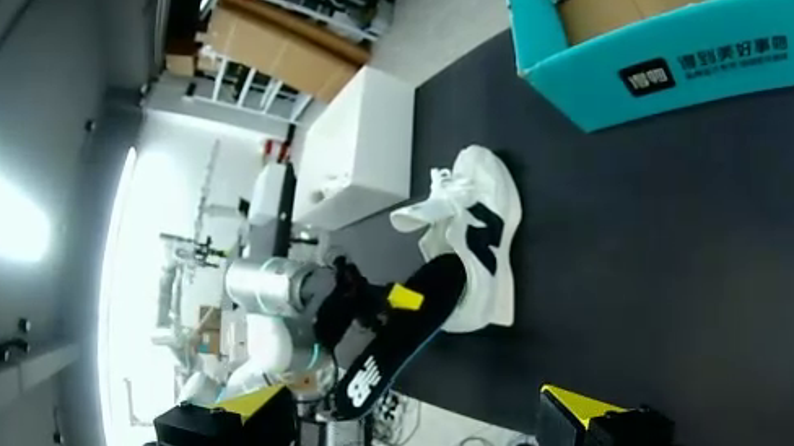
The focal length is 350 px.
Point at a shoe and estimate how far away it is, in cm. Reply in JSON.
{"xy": [471, 210], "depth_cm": 47.5}
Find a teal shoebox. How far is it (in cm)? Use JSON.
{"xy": [601, 57], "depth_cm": 25.8}
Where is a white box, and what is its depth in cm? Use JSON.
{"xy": [355, 158], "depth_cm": 64.6}
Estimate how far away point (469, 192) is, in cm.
47.8
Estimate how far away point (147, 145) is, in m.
3.75
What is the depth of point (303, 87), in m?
3.44
